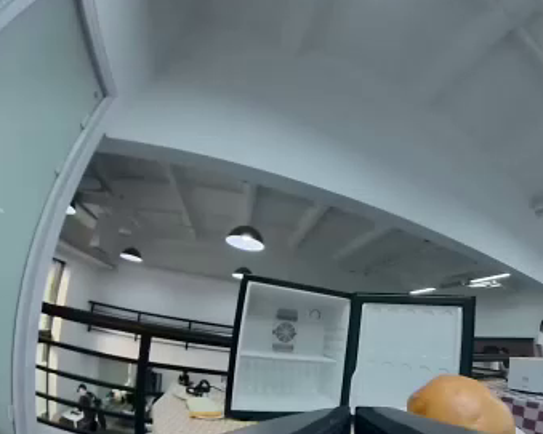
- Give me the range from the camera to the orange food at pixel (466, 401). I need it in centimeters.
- around 9.3 cm
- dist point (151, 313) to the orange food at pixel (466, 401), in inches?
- around 254.3 in
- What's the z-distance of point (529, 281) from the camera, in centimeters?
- around 220.3 cm
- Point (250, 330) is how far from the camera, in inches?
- around 36.3 in
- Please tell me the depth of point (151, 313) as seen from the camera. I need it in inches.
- around 214.6 in
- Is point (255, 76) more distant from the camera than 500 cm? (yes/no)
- no
